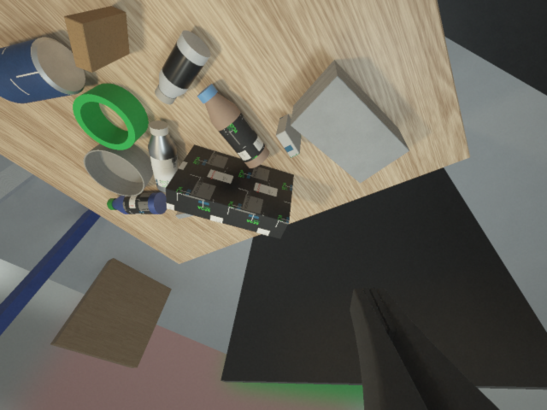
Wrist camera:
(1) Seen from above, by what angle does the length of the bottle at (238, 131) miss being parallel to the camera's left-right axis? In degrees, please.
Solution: around 57°
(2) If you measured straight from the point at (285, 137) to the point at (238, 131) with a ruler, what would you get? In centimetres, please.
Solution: around 7.8 cm
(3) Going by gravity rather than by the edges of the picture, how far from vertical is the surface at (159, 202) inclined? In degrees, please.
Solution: around 0°
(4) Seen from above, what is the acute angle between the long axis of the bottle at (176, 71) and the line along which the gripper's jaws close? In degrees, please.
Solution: around 45°
